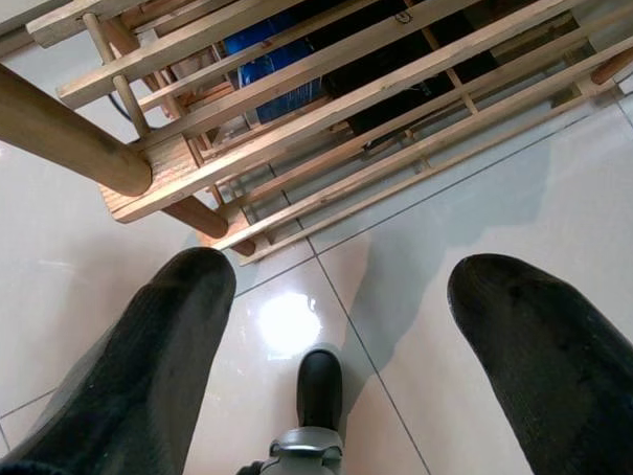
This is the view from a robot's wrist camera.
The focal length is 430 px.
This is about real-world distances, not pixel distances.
Input: Distance between the point at column 137, row 317 and the point at column 135, row 371 please
A rough figure will do.
Output: 11 millimetres
Input: Depth-wise, the point at column 520, row 287 or the point at column 256, row 381: which comes first?
Output: the point at column 520, row 287
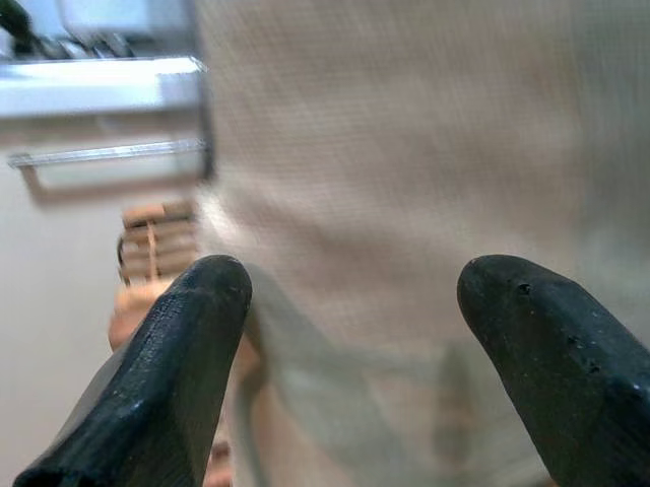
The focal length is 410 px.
Input: Distance between the point at column 419, row 126 and the point at column 456, row 472 please
A rough figure will do.
Output: 127 millimetres
Input: Depth-wise, the point at column 547, row 296 or the point at column 554, row 211: which comes first?
Output: the point at column 547, row 296
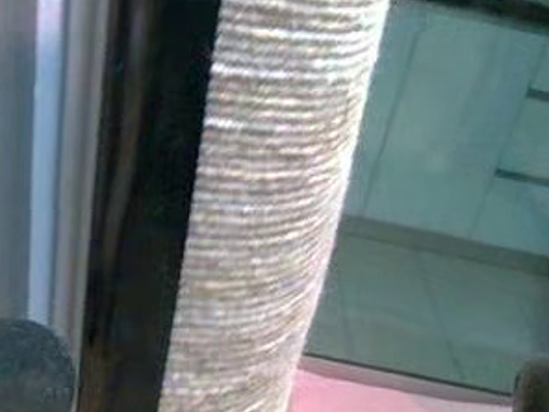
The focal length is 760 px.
Input: Distance between the point at column 243, row 255 and the point at column 284, row 90 please
A rough figure will do.
Output: 22 millimetres
